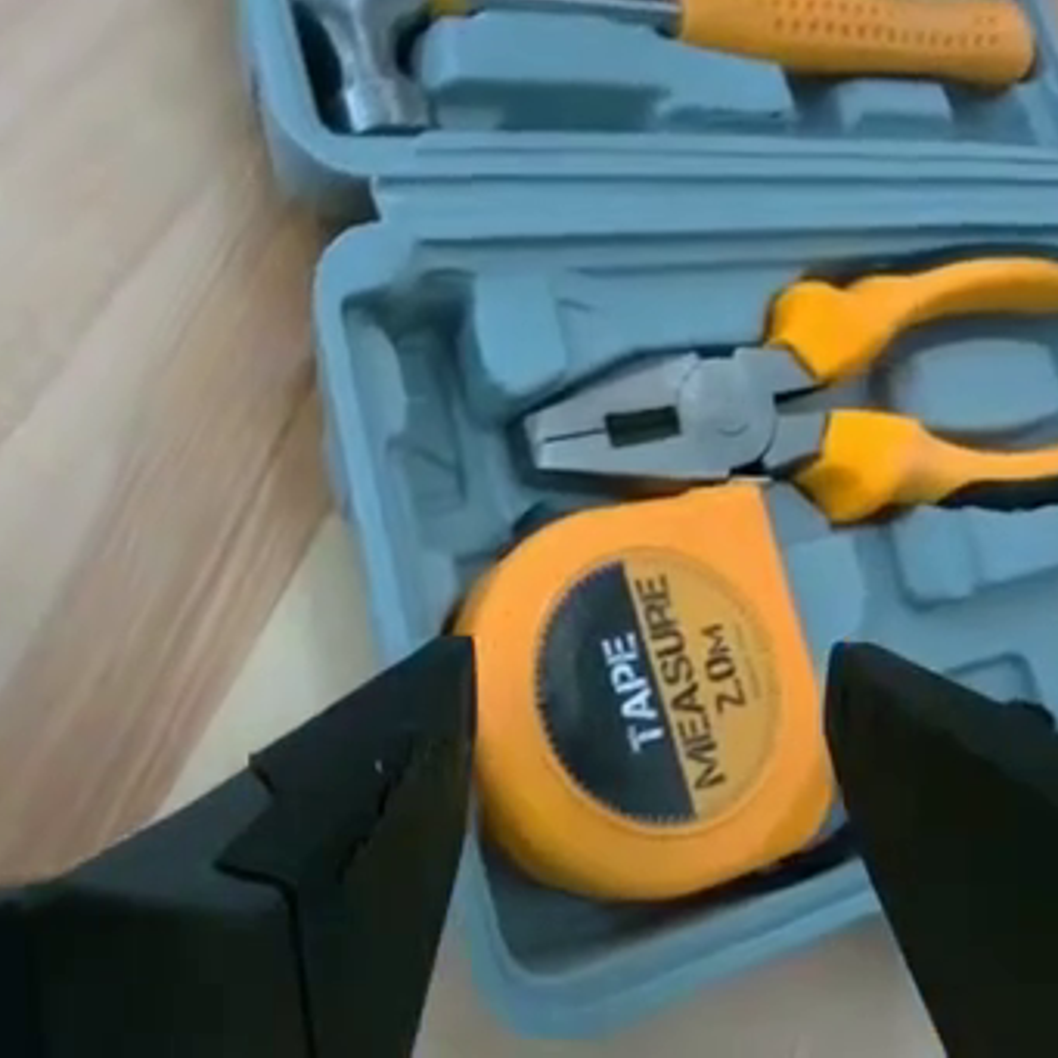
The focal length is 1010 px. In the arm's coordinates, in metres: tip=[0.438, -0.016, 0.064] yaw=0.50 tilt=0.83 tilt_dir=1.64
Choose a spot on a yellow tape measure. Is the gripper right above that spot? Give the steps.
Yellow tape measure: at (650, 715)
Going straight down, the gripper lands at: (537, 736)
Gap right in the image ≈ 0.017 m
Gap up in the image ≈ 0.004 m
Image right, in the arm's axes = (cos(yaw), sin(yaw)) = (cos(0.50), sin(0.50)) = (0.878, 0.479)
Image up, in the arm's axes = (-sin(yaw), cos(yaw)) = (-0.479, 0.878)
Move = gap right × image right + gap up × image up = 0.017 × (0.878, 0.479) + 0.004 × (-0.479, 0.878) = (0.013, 0.012) m
New position = tip + move = (0.438, -0.016) + (0.013, 0.012) = (0.451, -0.004) m
Distance to move = √(0.013² + 0.012²) = 0.018 m
Lined up (within 0.02 m)? 0.018 < 0.02, so yes
